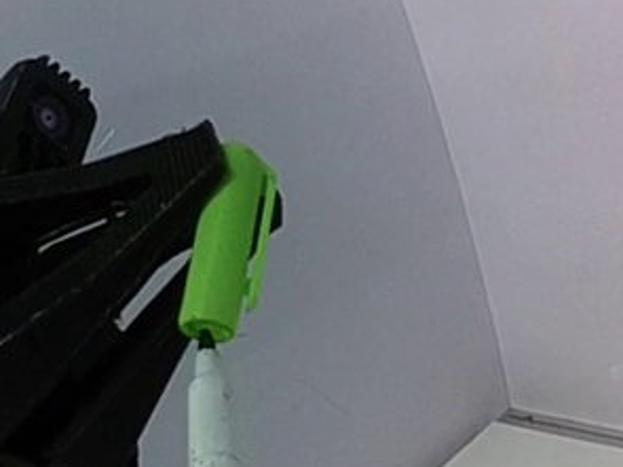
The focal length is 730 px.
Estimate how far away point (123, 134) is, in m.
0.586
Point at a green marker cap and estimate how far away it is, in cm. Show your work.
Position in the image: (224, 282)
Edges: (197, 237), (265, 251)
Size in pixels = √((265 − 197)² + (251 − 237)²) = 69 px
Real size ≈ 1.4 cm
Distance from the camera = focal length × real size ÷ size in pixels = 730 × 1.4 ÷ 69 = 14.8 cm
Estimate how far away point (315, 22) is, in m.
0.694
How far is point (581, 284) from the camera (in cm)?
69.7
